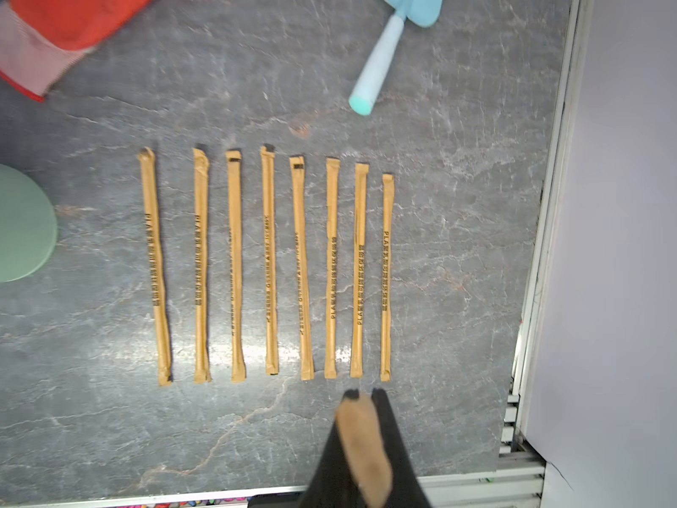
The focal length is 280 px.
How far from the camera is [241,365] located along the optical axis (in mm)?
334

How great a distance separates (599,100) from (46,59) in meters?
0.586

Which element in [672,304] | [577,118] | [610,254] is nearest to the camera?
[672,304]

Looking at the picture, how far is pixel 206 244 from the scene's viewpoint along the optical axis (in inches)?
12.30

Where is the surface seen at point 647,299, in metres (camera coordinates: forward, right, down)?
(0.287, 0.340, 0.047)

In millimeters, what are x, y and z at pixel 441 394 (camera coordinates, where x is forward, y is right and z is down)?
(367, 135, 171)

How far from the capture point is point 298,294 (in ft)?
1.089

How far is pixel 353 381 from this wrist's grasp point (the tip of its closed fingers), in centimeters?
27.5

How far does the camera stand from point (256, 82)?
0.297m

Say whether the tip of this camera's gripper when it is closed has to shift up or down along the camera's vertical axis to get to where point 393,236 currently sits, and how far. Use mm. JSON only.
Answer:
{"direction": "up", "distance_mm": 69}

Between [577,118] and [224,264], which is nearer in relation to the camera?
[224,264]

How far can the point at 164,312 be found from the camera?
0.319 meters

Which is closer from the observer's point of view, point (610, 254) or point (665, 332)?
point (665, 332)

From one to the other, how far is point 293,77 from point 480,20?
222 mm

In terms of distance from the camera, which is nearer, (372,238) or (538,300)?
(372,238)

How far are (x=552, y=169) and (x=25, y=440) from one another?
658 mm

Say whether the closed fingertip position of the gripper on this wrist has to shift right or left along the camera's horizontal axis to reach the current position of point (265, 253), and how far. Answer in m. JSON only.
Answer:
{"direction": "left", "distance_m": 0.086}

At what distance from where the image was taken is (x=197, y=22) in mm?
284

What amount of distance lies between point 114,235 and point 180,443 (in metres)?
0.225

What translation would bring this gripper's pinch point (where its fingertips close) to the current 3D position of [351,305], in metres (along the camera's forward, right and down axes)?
(0.244, 0.008, 0.009)

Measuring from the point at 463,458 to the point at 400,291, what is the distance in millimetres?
243

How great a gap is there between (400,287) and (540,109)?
0.880 feet

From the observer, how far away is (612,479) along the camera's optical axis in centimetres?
32.0

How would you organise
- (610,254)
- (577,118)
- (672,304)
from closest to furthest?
1. (672,304)
2. (610,254)
3. (577,118)

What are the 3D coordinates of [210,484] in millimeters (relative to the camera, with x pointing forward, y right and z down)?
(353, -148, 252)

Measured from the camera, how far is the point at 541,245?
367 mm

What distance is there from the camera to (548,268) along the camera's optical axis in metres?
0.391
